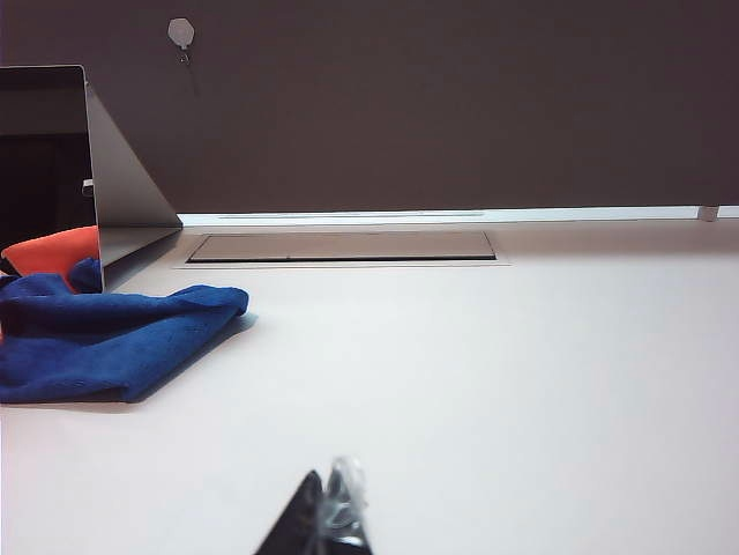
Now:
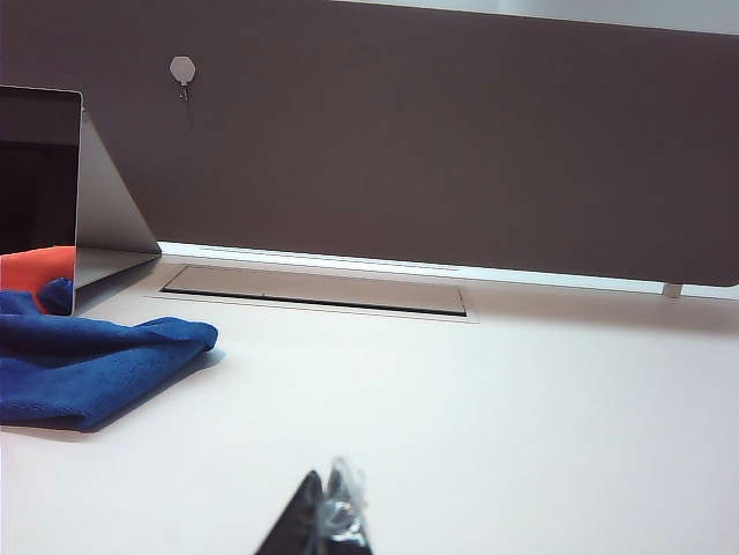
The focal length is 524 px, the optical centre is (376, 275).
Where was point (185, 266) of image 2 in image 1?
[208, 236]
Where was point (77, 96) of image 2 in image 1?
[79, 70]
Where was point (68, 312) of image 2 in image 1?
[99, 290]
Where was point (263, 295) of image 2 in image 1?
[289, 257]
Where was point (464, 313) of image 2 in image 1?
[494, 257]
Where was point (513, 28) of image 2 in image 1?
out of view
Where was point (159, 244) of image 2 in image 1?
[180, 216]
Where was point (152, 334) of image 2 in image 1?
[184, 303]
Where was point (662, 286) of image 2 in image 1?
[696, 210]
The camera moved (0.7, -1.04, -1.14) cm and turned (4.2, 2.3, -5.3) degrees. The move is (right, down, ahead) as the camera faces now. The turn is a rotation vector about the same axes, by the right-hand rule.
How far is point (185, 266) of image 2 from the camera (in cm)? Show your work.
In image 1: (208, 236)
Lens distortion: small
With the camera's turn undone = (208, 236) rotated by (-4.2, -2.3, 5.3) degrees = (188, 258)
Parallax in y = 258 - 266 = -8 px, too small to triangulate
Estimated depth ≈ 71.9 cm
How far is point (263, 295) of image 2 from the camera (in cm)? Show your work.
In image 1: (289, 257)
Lens distortion: small
With the camera's turn undone = (289, 257) rotated by (-4.2, -2.3, 5.3) degrees = (268, 286)
Parallax in y = 286 - 295 = -9 px, too small to triangulate
Estimated depth ≈ 64.9 cm
